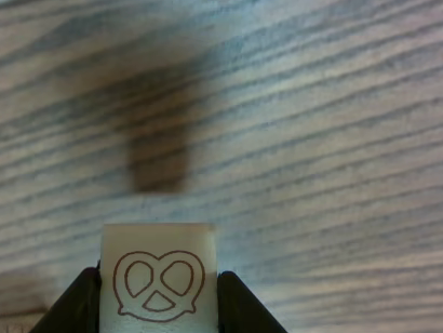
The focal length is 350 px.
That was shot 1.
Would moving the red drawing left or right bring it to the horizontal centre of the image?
right
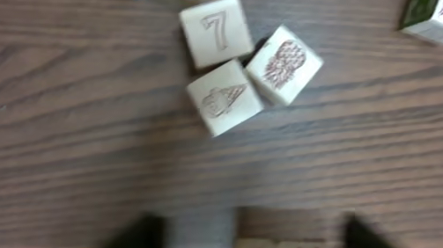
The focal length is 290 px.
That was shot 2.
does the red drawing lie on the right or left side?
right
